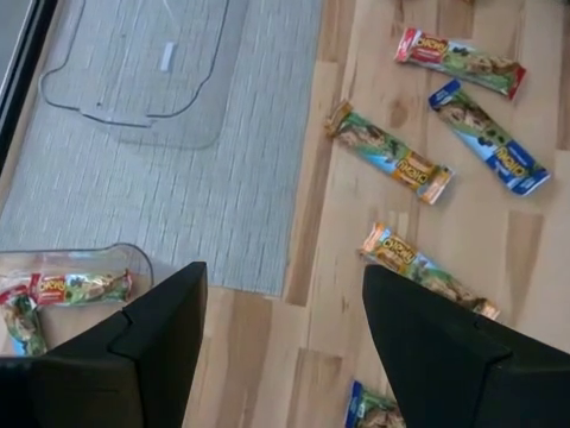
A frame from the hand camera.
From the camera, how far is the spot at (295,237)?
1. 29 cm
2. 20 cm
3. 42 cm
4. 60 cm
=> 3
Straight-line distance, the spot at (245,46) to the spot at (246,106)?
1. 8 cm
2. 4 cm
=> 1
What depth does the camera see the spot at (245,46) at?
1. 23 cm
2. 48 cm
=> 2
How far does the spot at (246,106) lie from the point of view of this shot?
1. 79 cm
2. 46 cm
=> 2
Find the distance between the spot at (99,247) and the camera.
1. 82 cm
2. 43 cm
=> 2
